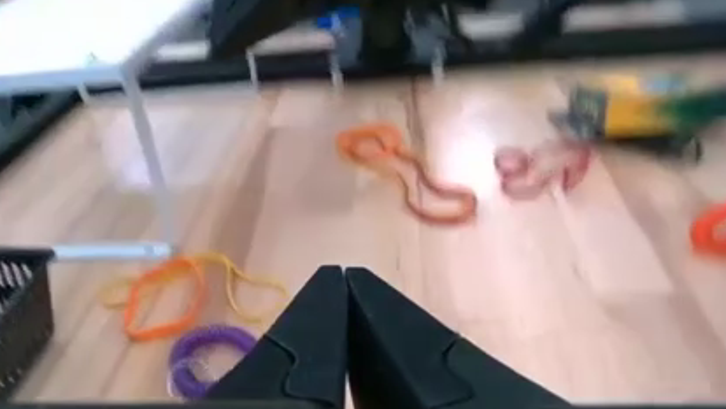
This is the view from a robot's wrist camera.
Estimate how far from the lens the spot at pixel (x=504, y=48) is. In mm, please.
620 mm

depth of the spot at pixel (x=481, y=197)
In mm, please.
416 mm

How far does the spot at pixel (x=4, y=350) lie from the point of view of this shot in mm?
262 mm

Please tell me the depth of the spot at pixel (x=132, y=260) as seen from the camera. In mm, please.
375 mm

